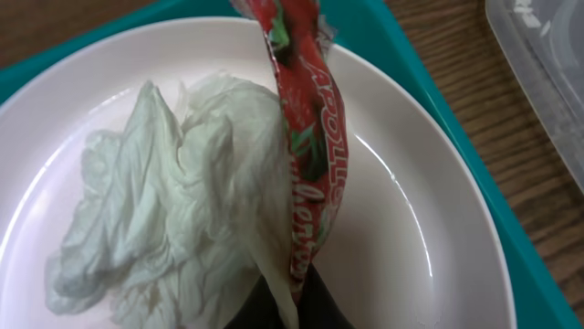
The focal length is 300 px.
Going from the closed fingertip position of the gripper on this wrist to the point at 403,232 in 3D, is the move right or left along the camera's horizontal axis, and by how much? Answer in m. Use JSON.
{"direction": "right", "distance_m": 0.039}

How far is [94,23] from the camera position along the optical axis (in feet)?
0.456

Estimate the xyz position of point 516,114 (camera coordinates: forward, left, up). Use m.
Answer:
(0.114, -0.088, 0.019)

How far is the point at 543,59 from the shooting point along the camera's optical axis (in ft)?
0.373

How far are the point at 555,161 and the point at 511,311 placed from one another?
0.212ft

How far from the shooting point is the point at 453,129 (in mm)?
94

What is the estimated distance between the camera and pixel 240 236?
97 millimetres

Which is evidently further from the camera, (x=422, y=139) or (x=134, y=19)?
(x=134, y=19)

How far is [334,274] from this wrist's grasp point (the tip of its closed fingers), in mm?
17

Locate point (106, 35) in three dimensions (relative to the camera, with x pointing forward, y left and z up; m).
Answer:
(0.114, 0.071, 0.050)

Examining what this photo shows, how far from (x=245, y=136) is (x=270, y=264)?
4.3 centimetres

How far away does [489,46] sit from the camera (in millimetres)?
121

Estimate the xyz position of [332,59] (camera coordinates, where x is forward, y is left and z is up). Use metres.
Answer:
(0.100, -0.015, 0.035)

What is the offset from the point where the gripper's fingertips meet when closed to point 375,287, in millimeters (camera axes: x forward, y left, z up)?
(2, -29, -6)

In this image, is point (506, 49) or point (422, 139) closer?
point (422, 139)

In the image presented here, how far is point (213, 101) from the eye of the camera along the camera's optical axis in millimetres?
108

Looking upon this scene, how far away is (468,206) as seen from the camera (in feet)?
0.286

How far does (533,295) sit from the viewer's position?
8.9cm

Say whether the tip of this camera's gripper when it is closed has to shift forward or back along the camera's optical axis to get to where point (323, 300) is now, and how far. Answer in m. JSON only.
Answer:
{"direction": "back", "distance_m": 0.030}

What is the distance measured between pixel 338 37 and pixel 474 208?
81 mm

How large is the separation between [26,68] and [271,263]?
12.3 cm

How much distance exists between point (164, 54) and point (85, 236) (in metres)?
0.070

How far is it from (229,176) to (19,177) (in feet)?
0.261

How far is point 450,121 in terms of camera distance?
0.313 feet
